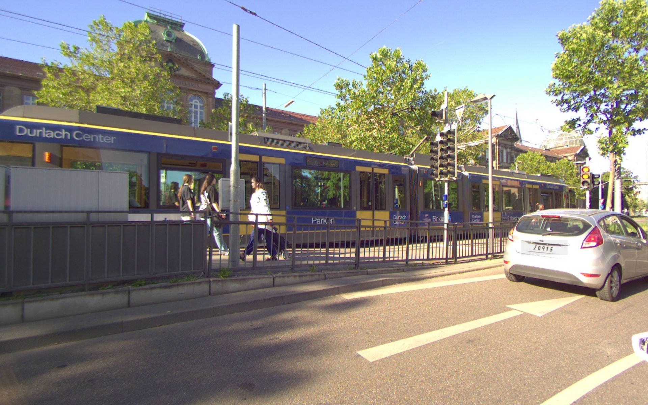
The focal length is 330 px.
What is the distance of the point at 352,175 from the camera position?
1407 centimetres

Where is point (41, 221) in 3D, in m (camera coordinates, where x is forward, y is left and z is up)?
(3.81, 3.28, -0.18)

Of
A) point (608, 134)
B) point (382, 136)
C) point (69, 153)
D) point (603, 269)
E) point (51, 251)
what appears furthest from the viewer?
point (382, 136)

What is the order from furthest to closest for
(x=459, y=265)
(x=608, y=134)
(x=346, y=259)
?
1. (x=608, y=134)
2. (x=459, y=265)
3. (x=346, y=259)

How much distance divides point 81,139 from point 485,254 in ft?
33.3

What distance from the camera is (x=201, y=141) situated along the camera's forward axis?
27.4ft

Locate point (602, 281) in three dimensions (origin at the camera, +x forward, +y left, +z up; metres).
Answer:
(5.35, -4.46, -1.19)

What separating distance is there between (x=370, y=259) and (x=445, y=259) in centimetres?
257

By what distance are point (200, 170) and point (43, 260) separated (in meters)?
4.86

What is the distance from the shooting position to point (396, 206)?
12.3 meters

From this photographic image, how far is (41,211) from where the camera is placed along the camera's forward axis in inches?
153

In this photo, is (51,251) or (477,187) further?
(477,187)

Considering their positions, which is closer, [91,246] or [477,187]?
[91,246]

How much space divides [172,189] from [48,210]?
3368mm

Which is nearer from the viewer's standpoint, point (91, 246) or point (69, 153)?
point (91, 246)

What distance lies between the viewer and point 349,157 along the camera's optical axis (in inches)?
439

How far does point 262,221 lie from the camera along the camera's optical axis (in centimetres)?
655

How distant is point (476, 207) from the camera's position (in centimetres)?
1544

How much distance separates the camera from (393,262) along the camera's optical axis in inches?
287

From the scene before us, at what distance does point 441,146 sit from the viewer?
1166 centimetres

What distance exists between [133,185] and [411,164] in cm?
945

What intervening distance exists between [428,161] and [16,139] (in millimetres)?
12644

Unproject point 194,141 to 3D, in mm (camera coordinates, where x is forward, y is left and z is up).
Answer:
(8266, 3290, 1515)
